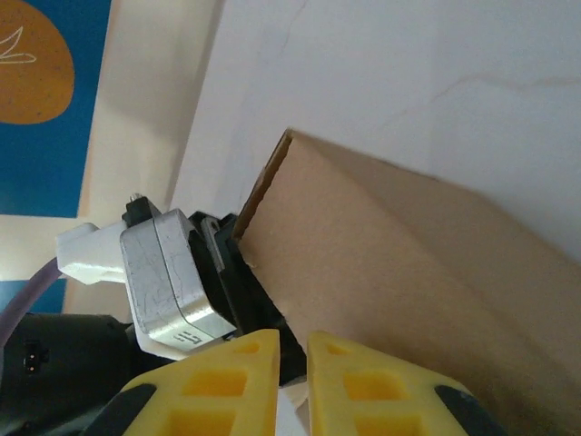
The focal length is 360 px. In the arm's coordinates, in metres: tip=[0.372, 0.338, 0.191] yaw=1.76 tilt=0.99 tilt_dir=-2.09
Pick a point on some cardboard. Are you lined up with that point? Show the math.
Cardboard: pixel (379, 254)
Where the gripper would land, going straight down: (520, 298)
Gap right in the picture ≈ 0.011 m (as if seen from straight overhead; perspective puts the point's pixel left of the landing spot)
Gap up in the picture ≈ 0.024 m
Picture right, in the arm's axes = (cos(yaw), sin(yaw)) = (cos(1.76), sin(1.76)) = (-0.188, 0.982)
Picture up, in the arm's axes = (-sin(yaw), cos(yaw)) = (-0.982, -0.188)
Move = gap right * picture right + gap up * picture up = 0.011 * (-0.188, 0.982) + 0.024 * (-0.982, -0.188) = (-0.026, 0.006) m
New position = tip + move = (0.372, 0.338) + (-0.026, 0.006) = (0.346, 0.344) m
Distance to move = sqrt((-0.026)^2 + 0.006^2) = 0.027 m
Lined up (within 0.02 m)? 0.027 >= 0.02, so no
